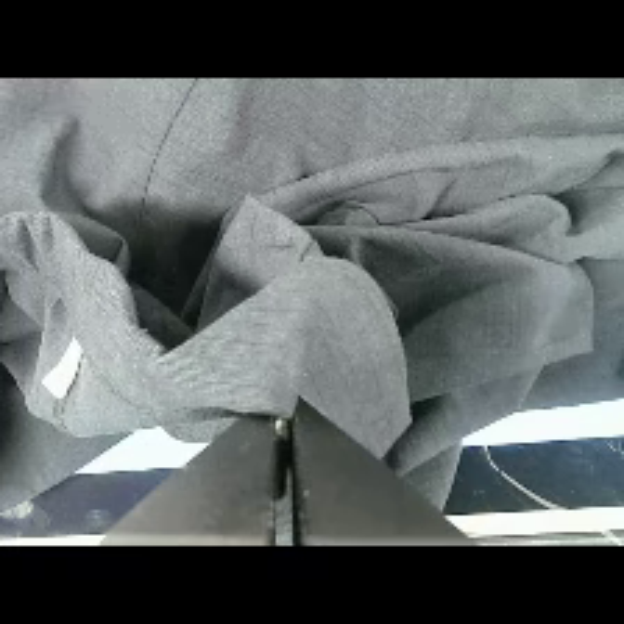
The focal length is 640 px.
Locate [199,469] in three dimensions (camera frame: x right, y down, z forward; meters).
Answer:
(-0.014, 0.023, 0.120)

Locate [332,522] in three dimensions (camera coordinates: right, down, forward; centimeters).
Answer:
(1.0, 2.8, 10.2)

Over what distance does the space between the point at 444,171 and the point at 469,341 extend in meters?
0.070

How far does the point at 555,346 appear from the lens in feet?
0.886

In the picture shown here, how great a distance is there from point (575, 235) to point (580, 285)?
0.021 meters

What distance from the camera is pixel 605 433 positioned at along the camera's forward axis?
0.335m

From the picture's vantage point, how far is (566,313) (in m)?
0.266

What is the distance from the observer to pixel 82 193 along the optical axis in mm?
266

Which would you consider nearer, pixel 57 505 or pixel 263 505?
pixel 263 505

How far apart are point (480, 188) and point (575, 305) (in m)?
0.063

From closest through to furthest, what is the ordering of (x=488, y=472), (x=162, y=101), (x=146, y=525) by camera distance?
(x=146, y=525), (x=162, y=101), (x=488, y=472)

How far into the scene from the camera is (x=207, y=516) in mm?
103

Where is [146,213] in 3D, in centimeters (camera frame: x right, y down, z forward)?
(-5.2, -5.5, 26.4)

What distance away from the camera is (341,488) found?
0.371ft

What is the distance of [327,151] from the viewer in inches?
10.13

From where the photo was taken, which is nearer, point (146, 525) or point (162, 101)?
point (146, 525)

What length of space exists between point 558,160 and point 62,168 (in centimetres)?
20.0

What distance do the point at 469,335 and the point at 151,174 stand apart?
0.146 metres

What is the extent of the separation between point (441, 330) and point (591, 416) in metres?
0.127

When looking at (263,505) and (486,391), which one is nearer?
(263,505)

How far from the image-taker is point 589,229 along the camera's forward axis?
10.26 inches

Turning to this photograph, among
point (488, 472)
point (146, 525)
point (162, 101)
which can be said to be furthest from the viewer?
point (488, 472)

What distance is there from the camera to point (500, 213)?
10.10 inches
